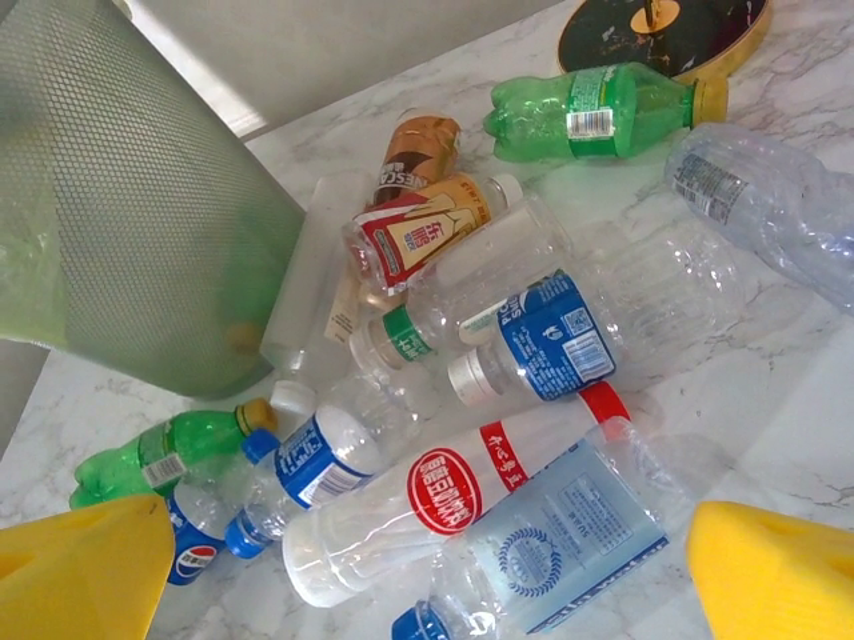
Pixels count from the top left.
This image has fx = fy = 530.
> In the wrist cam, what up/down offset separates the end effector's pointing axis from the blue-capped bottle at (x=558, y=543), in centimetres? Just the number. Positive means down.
11.4
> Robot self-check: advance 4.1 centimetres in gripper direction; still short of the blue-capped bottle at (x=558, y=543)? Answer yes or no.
yes
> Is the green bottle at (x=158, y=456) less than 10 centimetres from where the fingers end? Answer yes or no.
no
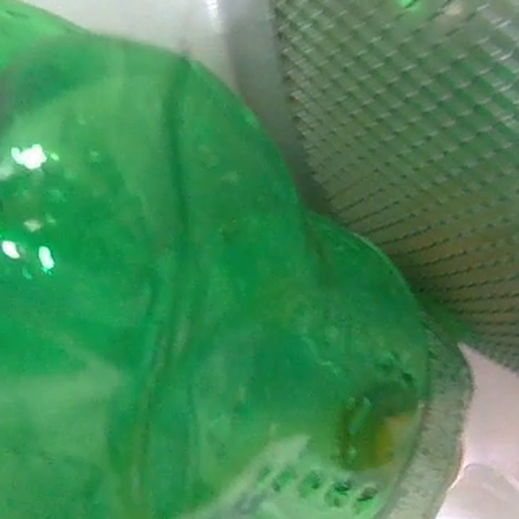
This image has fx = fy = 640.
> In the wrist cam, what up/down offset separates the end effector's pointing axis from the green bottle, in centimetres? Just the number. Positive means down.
-3.5
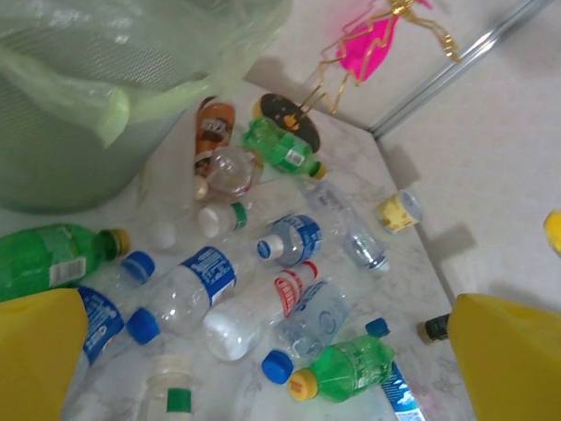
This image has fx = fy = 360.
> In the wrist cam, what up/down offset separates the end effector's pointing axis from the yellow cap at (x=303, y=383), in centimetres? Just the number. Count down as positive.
29.1
